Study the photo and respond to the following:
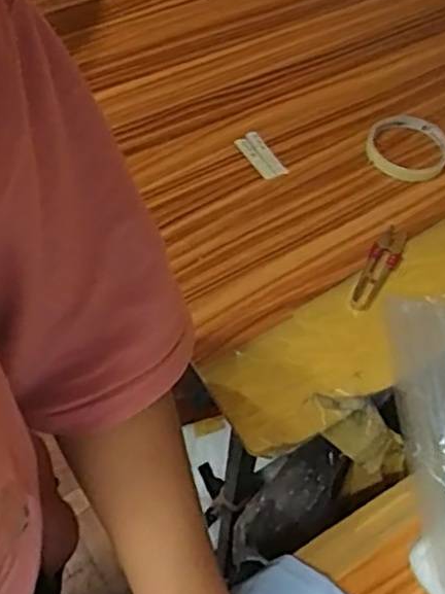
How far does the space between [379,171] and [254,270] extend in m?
0.184

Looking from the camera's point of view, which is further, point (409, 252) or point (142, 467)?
point (409, 252)

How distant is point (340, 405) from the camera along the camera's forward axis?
51.6cm

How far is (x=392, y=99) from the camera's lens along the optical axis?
73.4 cm

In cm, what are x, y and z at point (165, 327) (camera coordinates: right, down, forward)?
(-3.0, 1.6, 34.9)

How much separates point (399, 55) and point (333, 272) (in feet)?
1.231

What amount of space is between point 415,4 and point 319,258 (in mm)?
475

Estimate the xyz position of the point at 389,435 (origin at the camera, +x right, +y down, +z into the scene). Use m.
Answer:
(0.134, 0.111, 0.527)

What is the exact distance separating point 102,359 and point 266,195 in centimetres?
34.3

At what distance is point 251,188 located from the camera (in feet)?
2.089

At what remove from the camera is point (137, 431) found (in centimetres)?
35.2

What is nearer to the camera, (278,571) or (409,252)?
(278,571)

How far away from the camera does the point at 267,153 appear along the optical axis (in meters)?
0.654

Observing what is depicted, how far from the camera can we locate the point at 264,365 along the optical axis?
0.535 metres

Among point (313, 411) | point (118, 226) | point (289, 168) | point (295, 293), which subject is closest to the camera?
point (118, 226)

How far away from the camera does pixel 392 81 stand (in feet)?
2.489

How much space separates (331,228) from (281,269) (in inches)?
2.79

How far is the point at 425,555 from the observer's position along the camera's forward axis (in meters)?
0.446

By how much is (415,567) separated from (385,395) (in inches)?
5.13

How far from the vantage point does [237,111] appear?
2.326 ft

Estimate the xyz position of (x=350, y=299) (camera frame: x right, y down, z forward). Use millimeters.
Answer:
(112, 2, 569)

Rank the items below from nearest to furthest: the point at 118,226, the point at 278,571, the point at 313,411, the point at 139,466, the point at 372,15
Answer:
the point at 118,226
the point at 139,466
the point at 278,571
the point at 313,411
the point at 372,15

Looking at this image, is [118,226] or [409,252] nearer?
[118,226]
